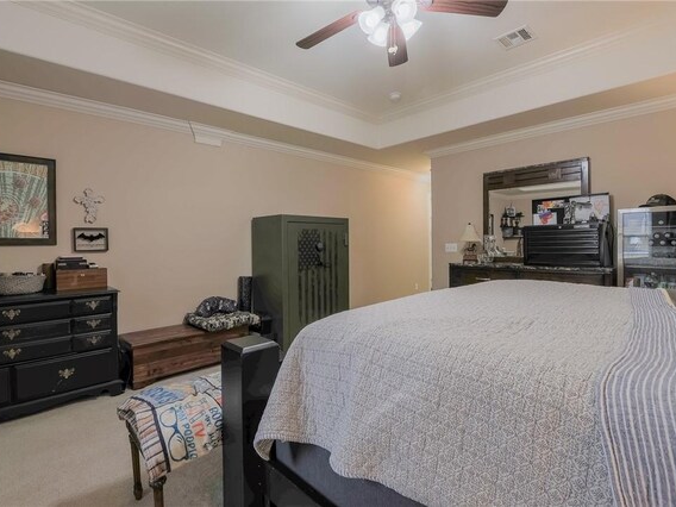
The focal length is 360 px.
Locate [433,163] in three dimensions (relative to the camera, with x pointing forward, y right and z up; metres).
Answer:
(4.96, 1.29, 1.22)

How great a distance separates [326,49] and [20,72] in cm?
224

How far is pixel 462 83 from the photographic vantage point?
3.65m

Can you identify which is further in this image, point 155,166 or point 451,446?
point 155,166

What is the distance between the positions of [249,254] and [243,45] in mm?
2105

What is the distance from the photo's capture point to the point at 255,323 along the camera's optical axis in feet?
11.9

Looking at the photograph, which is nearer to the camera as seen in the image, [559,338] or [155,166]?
[559,338]

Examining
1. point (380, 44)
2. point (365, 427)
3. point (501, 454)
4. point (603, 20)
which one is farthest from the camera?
point (603, 20)

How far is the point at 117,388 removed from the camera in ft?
8.94

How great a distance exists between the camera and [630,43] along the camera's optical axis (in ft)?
9.58

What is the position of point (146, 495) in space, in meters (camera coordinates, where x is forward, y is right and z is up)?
(1.68, -0.90, -1.14)

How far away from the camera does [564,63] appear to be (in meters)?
3.21

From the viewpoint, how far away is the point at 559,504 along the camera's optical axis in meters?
0.68

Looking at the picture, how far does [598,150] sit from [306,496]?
4070mm

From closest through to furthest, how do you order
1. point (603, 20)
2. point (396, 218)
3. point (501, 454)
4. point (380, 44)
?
point (501, 454) → point (380, 44) → point (603, 20) → point (396, 218)

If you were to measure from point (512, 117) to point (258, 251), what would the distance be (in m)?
2.95

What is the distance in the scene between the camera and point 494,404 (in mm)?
785

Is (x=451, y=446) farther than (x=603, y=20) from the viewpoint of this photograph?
No

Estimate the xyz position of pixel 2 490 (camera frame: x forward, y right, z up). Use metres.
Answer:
(1.69, -1.62, -1.14)

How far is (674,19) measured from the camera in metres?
2.70

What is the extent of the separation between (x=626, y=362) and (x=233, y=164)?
3.87 meters

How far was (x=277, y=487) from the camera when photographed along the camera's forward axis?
1.31 m

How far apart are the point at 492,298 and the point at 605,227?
2.47m
